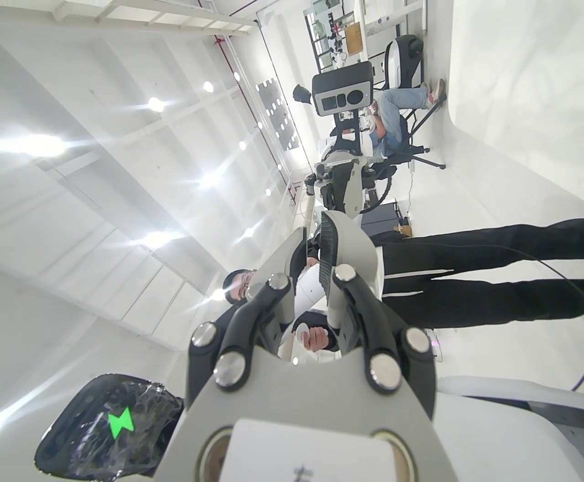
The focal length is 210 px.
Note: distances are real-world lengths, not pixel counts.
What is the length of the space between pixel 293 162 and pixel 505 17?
6854 millimetres

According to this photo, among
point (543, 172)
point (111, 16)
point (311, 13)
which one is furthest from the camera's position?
point (311, 13)

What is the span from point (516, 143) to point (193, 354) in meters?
0.397

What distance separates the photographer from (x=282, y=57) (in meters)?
5.372

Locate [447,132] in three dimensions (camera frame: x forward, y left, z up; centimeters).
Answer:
(196.3, -133.2, 90.3)

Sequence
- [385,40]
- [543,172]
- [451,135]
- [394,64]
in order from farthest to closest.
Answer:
1. [385,40]
2. [394,64]
3. [451,135]
4. [543,172]

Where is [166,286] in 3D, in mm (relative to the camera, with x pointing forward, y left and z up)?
(3566, 2511, -1070)

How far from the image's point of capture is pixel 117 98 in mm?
3212

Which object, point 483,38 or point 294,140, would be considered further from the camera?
point 294,140

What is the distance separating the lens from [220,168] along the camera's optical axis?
4.519 meters

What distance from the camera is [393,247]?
771 millimetres

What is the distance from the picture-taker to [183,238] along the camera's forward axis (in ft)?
12.586

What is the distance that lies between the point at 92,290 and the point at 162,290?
85.6 centimetres

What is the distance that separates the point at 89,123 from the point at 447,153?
4665mm

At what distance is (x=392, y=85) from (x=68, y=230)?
4.568m

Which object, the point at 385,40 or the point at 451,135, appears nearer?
the point at 451,135

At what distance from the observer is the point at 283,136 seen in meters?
6.402

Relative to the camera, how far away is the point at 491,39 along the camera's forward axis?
0.904ft

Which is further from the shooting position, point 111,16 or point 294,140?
point 294,140

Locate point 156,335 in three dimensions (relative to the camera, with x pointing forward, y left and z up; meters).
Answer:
(3.338, 2.517, -1.801)

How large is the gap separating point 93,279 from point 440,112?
15.704 feet

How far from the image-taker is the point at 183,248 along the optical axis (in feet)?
12.709

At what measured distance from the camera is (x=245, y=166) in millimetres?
5255
